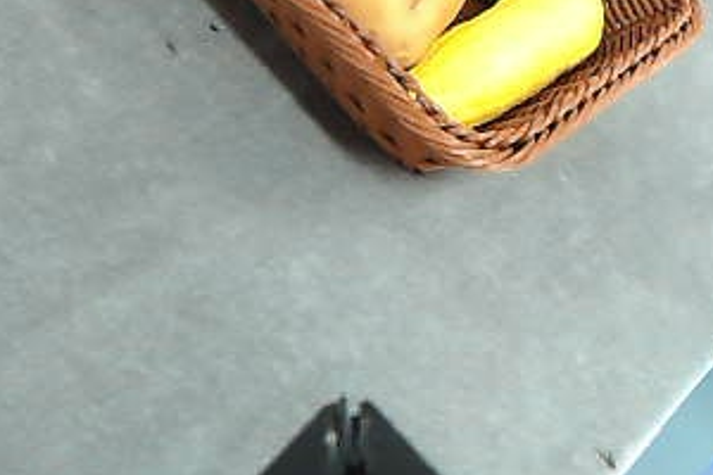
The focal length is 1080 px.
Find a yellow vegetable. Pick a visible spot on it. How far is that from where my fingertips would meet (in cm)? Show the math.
Where the fingertips would meet: pixel (347, 437), depth ≈ 13.3 cm
Yellow vegetable: pixel (497, 58), depth ≈ 46.2 cm
Ahead = object depth - fingertip depth = 46.2 - 13.3 = 32.9 cm
Right of the fingertips ≈ 6.4 cm
Down from the fingertips ≈ -9.6 cm
Straight-line distance = sqrt(ahead^2 + right^2 + down^2) = sqrt(32.9^2 + 6.4^2 + (-9.6)^2) = 34.9 cm
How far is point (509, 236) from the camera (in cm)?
47.3
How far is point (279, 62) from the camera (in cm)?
47.6
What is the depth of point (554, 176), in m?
0.503
